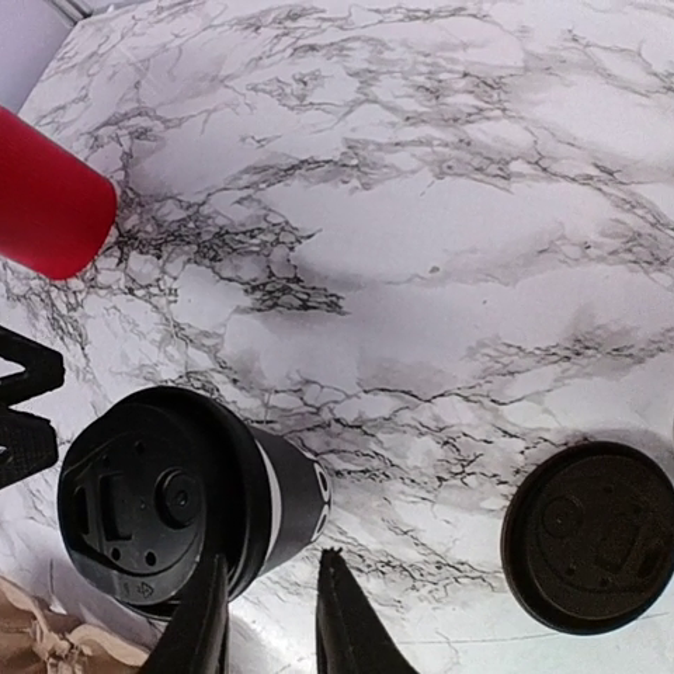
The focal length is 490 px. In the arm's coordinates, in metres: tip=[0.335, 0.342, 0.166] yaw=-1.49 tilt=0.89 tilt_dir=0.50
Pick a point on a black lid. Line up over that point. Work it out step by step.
Black lid: at (591, 527)
Where the gripper would land: (405, 525)
Error right in the image ≈ 0.090 m
Error up in the image ≈ -0.007 m
Image right, in the arm's axes = (cos(yaw), sin(yaw)) = (cos(-1.49), sin(-1.49)) = (0.081, -0.997)
Image up, in the arm's axes = (-sin(yaw), cos(yaw)) = (0.997, 0.081)
Move = error right × image right + error up × image up = 0.090 × (0.081, -0.997) + (-0.007) × (0.997, 0.081) = (0.000, -0.090) m
New position = tip + move = (0.335, 0.342) + (0.000, -0.090) = (0.335, 0.252) m
Length of the move = √(0.000² + (-0.090)²) = 0.090 m
Lined up before the move (within 0.02 m)? 0.090 ≥ 0.02, so no
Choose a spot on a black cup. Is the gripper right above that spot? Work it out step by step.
Black cup: at (170, 483)
Where the gripper would land: (405, 525)
Error right in the image ≈ -0.050 m
Error up in the image ≈ 0.021 m
Image right, in the arm's axes = (cos(yaw), sin(yaw)) = (cos(-1.49), sin(-1.49)) = (0.081, -0.997)
Image up, in the arm's axes = (-sin(yaw), cos(yaw)) = (0.997, 0.081)
Move = error right × image right + error up × image up = -0.050 × (0.081, -0.997) + 0.021 × (0.997, 0.081) = (0.017, 0.052) m
New position = tip + move = (0.335, 0.342) + (0.017, 0.052) = (0.352, 0.394) m
Length of the move = √(0.017² + 0.052²) = 0.055 m
Lined up (within 0.02 m)? 0.055 ≥ 0.02, so no
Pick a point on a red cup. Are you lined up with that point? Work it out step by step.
Red cup: at (11, 190)
Where the gripper would land: (405, 525)
Error right in the image ≈ -0.229 m
Error up in the image ≈ 0.216 m
Image right, in the arm's axes = (cos(yaw), sin(yaw)) = (cos(-1.49), sin(-1.49)) = (0.081, -0.997)
Image up, in the arm's axes = (-sin(yaw), cos(yaw)) = (0.997, 0.081)
Move = error right × image right + error up × image up = -0.229 × (0.081, -0.997) + 0.216 × (0.997, 0.081) = (0.197, 0.246) m
New position = tip + move = (0.335, 0.342) + (0.197, 0.246) = (0.532, 0.588) m
Length of the move = √(0.197² + 0.246²) = 0.315 m
Lined up (within 0.02 m)? 0.315 ≥ 0.02, so no
